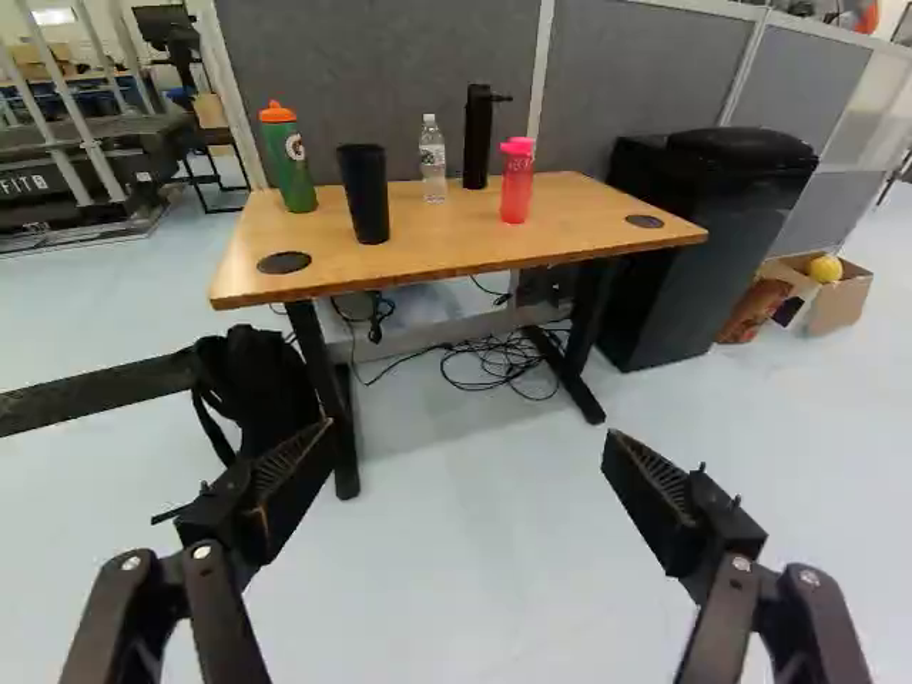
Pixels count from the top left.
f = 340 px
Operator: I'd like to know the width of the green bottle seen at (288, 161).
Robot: 9.2 cm
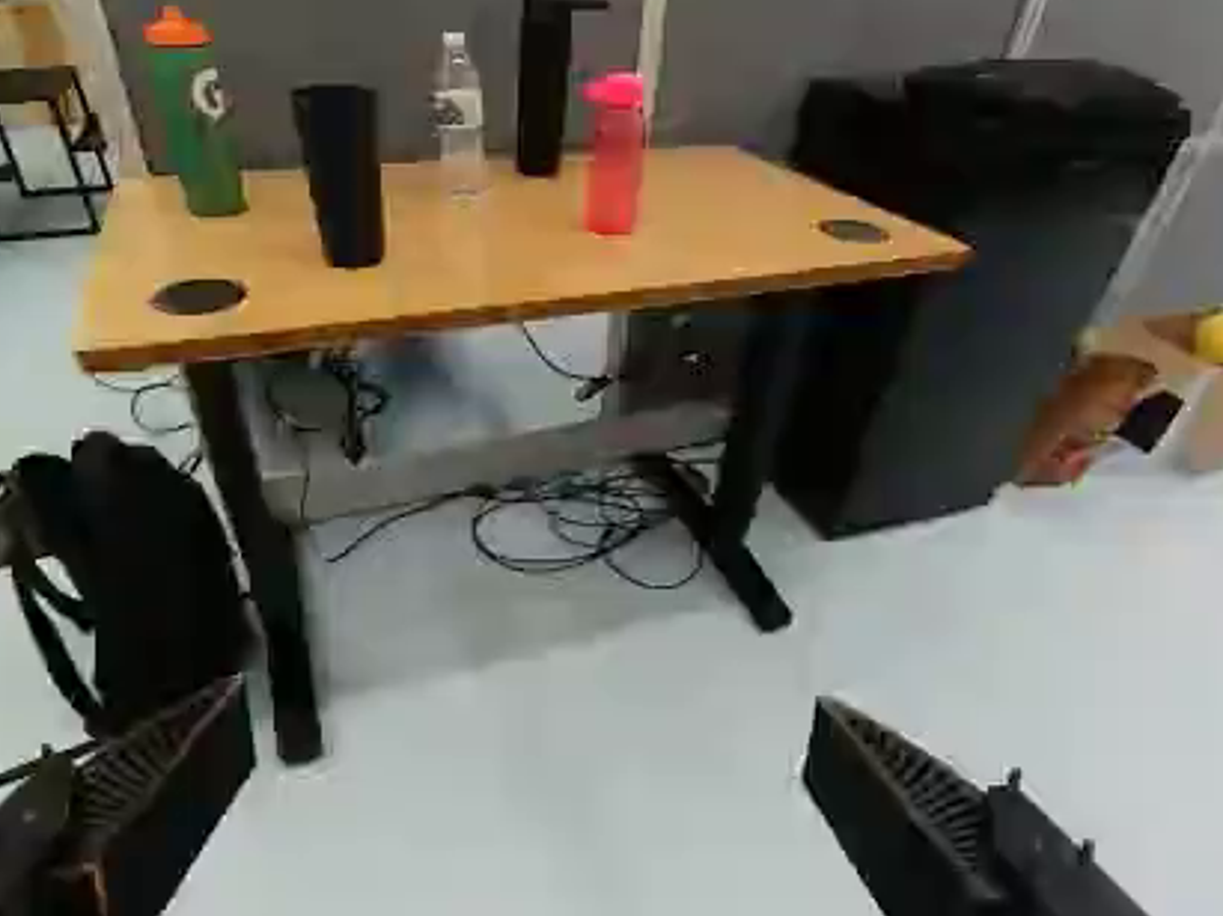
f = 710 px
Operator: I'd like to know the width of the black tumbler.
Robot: 8.0 cm
